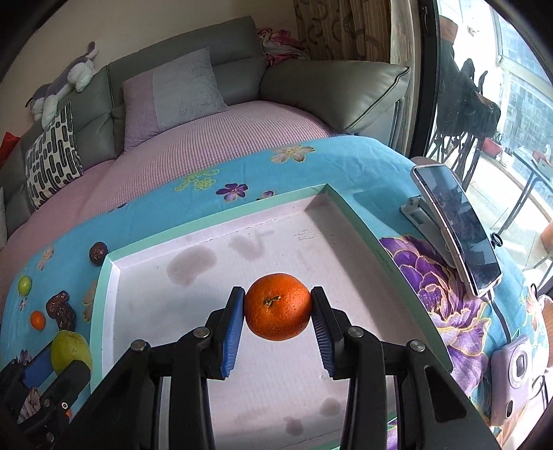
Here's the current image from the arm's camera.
By what amount is the spot at <399, 83> deeper than the spot at <306, 178>, in centimetres? Answer in JSON.
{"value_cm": 7.4}
Depth-wise, the spot at <412, 123> or the spot at <236, 192>: which comes first? Answer in JSON.
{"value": "spot at <236, 192>"}
Give me the depth of the spot at <345, 237>. (in centimetres) Answer in JSON.
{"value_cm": 21.6}
Is it the spot at <193, 342> or the spot at <450, 209> that's farther from the camera? Answer in JSON.
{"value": "spot at <450, 209>"}
What's the as-the-crow-flies distance from the spot at <399, 83> to the spot at <412, 123>, in centimetres? Answer in JSON.
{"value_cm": 43.4}
